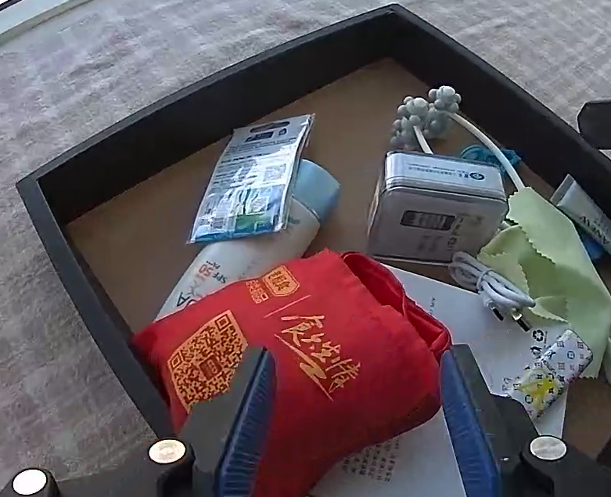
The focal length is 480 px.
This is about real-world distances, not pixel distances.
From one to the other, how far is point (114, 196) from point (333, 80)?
0.190 meters

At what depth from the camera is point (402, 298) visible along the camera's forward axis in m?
0.191

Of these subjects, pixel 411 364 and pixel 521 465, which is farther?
pixel 411 364

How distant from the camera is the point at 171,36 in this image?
392 mm

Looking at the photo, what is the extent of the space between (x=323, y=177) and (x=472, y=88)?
0.501ft

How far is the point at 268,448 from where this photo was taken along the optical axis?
6.24 inches

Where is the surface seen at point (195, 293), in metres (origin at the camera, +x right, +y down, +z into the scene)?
(-0.056, 0.023, 0.239)

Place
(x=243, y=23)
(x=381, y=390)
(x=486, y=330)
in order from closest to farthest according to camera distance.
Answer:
1. (x=381, y=390)
2. (x=486, y=330)
3. (x=243, y=23)

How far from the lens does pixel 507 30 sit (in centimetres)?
43.9

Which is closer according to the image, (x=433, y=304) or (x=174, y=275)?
(x=433, y=304)

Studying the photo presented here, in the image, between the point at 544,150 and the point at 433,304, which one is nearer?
the point at 433,304

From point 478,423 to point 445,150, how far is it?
10.97 inches

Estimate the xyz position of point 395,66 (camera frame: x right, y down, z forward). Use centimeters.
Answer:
(7.4, -15.4, 38.2)

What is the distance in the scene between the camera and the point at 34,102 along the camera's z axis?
0.343 meters

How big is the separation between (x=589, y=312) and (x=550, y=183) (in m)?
0.123

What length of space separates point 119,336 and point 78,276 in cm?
3.9

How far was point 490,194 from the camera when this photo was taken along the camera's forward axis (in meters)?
0.229

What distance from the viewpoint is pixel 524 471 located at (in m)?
0.070

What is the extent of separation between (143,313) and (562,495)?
0.778 ft

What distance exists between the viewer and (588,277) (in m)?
0.240

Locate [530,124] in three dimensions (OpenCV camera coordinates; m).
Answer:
(0.160, -0.089, 0.310)

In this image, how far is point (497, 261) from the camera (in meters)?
0.243

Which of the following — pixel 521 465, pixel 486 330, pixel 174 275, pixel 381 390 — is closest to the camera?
pixel 521 465
